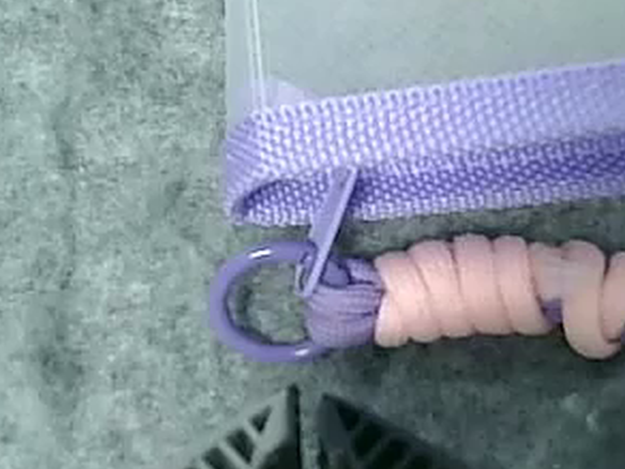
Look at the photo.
Give me the depth of the surface at (80, 230). 16.5 cm
Give me the depth of the surface at (486, 219). 15.6 cm
Give me the depth of the surface at (221, 262). 16.1 cm
